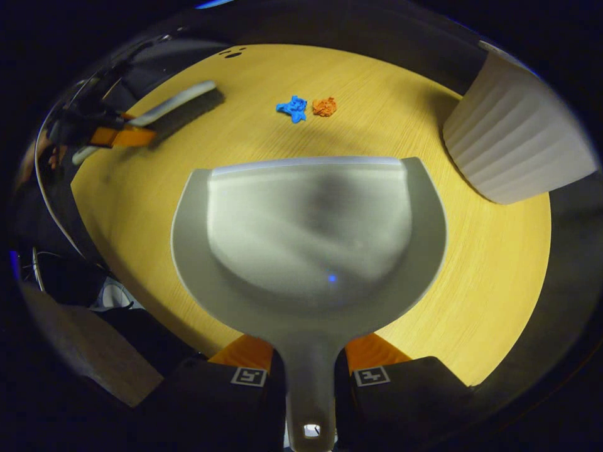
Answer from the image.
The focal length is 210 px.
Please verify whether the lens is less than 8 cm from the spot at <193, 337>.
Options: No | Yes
No

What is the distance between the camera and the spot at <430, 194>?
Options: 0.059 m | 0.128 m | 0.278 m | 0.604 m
0.128 m

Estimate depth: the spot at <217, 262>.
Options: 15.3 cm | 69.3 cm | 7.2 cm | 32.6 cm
15.3 cm

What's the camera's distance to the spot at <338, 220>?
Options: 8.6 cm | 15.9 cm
15.9 cm

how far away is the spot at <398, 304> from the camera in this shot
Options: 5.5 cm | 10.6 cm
10.6 cm

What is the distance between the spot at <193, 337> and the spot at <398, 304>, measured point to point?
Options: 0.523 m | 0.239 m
0.239 m

